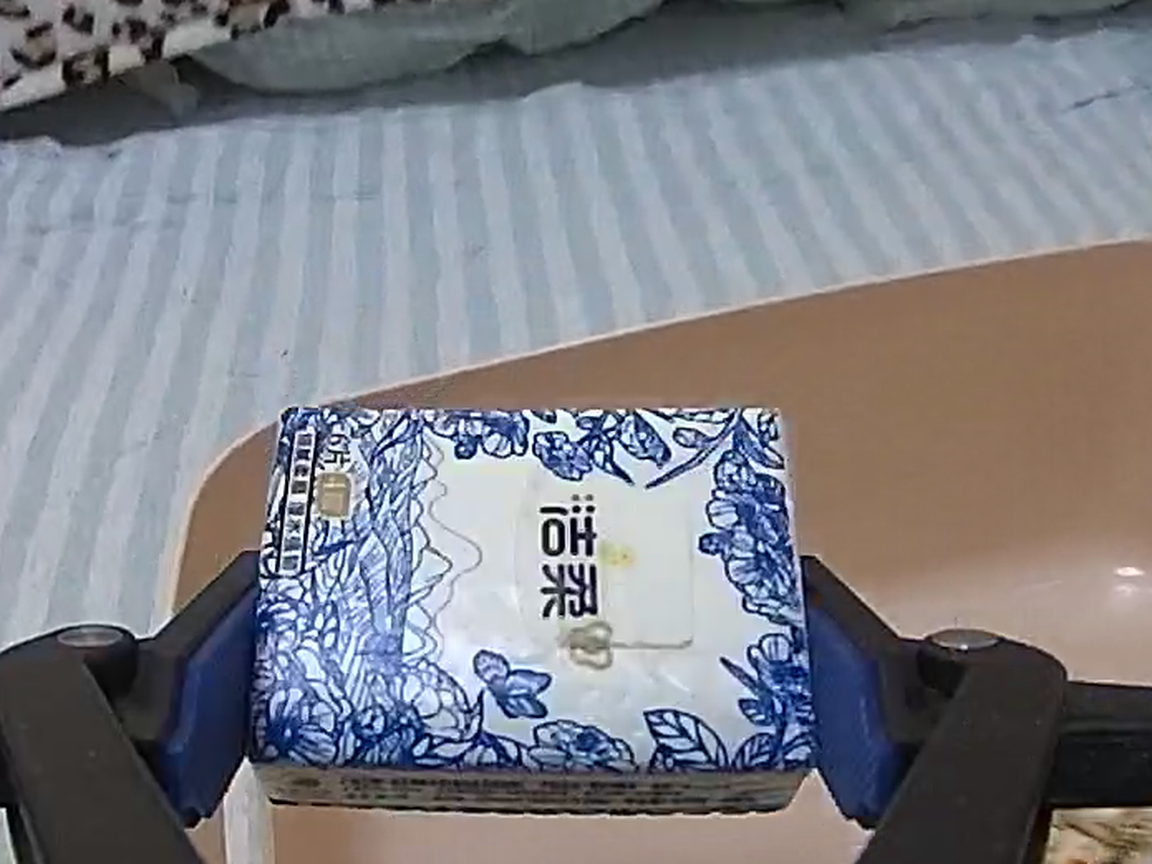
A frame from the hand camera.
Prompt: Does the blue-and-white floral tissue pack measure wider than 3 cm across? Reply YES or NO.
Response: YES

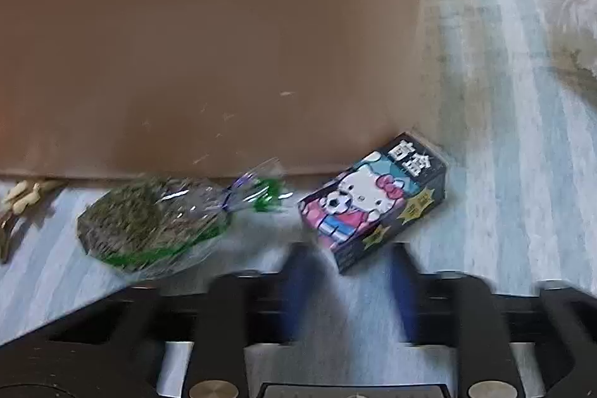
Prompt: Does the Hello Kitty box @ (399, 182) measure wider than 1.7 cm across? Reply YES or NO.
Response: YES

